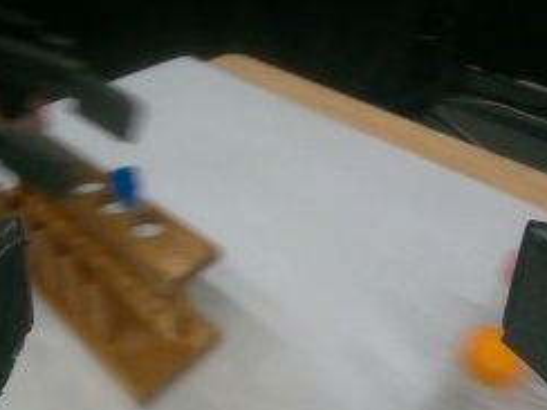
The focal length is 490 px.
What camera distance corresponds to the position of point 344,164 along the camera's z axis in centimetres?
49.7

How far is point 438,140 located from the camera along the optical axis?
0.585 metres

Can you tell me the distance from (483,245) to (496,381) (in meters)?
0.253

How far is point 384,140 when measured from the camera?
578 millimetres

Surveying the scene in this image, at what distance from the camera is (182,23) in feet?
4.722

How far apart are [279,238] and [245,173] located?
97mm

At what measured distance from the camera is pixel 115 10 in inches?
47.26

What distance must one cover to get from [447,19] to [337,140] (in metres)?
1.354

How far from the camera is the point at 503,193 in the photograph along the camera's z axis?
47.4 cm

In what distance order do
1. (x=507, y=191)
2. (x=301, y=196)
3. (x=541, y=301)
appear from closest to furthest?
(x=541, y=301) → (x=301, y=196) → (x=507, y=191)

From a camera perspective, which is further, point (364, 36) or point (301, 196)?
point (364, 36)

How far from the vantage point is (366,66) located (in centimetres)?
164.8

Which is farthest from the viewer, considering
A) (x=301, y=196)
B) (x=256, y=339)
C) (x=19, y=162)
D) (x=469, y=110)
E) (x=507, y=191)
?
(x=469, y=110)

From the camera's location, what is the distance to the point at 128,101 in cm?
24.6

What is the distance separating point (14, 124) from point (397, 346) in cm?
27.3

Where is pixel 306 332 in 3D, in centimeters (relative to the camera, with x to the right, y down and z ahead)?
(2.1, 8.6, 33.0)

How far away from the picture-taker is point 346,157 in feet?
1.663

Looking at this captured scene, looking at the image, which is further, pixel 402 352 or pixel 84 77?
pixel 402 352

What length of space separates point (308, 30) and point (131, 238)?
1.530 m

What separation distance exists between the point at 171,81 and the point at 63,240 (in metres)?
0.331

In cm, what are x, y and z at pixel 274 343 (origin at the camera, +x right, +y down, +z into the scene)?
(0.0, 9.1, 32.2)

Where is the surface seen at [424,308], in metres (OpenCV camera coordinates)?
(0.105, 0.073, 0.357)
